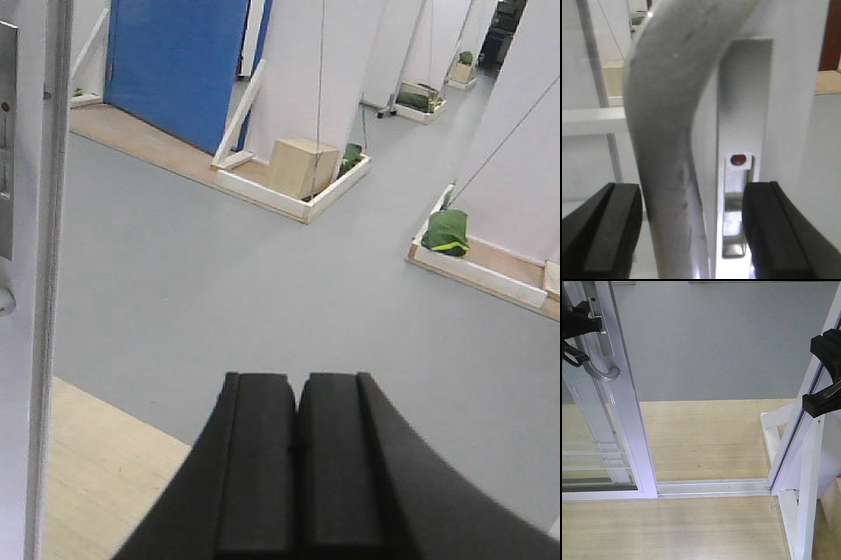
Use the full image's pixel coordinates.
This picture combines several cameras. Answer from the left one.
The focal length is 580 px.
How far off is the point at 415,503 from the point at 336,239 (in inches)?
107.59

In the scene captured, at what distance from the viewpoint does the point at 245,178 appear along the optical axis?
3127 mm

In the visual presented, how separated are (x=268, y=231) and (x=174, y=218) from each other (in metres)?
0.43

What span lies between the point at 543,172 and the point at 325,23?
135.2 centimetres

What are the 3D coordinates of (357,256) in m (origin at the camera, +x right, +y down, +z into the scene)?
(0.360, -0.105, 2.670)

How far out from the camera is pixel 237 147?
344.0cm

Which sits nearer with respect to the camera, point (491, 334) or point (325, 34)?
point (491, 334)

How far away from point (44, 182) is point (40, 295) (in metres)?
0.13

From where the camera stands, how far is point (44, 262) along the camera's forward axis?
23.97 inches

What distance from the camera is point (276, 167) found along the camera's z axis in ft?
9.46

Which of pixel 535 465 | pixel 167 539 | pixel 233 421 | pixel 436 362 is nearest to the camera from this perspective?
pixel 167 539

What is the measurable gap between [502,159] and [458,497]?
3.15 metres

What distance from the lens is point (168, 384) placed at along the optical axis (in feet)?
5.49

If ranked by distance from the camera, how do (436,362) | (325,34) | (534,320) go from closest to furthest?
(436,362)
(534,320)
(325,34)

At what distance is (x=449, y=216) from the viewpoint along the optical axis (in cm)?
287.4

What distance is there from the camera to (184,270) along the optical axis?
2.23m

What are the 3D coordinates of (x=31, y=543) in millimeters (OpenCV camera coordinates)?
(-380, 402, 917)

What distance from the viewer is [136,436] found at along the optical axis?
1480 mm

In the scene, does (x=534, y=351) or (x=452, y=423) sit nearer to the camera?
(x=452, y=423)

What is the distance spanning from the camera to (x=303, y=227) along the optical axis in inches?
110.76

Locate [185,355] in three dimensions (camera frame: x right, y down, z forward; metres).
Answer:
(-0.293, 0.232, 1.799)

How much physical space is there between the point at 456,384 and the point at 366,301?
0.51 metres

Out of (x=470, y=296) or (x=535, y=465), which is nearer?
(x=535, y=465)
